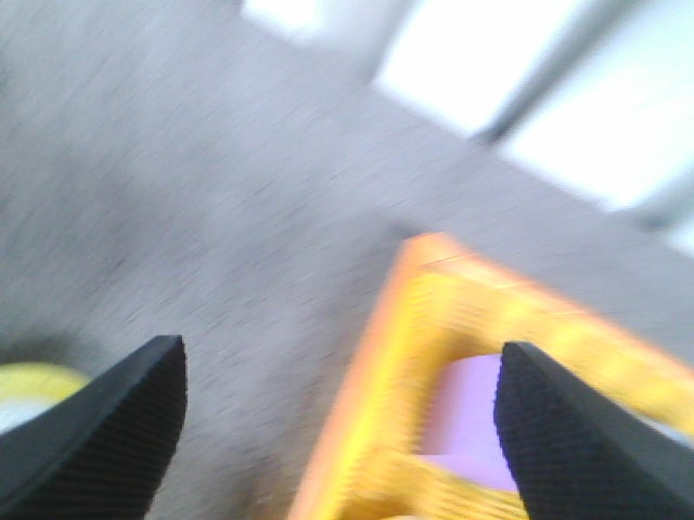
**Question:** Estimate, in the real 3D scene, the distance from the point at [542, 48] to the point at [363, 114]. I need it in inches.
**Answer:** 5.7 inches

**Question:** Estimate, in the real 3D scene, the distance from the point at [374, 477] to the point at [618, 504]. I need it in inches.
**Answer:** 10.7 inches

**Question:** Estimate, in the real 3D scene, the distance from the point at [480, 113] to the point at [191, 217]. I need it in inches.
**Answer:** 10.7 inches

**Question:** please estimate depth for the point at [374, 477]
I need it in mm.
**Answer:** 325 millimeters

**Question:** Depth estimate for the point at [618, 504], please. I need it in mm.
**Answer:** 76 millimeters

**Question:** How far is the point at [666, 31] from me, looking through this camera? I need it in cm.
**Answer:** 35.0 centimeters

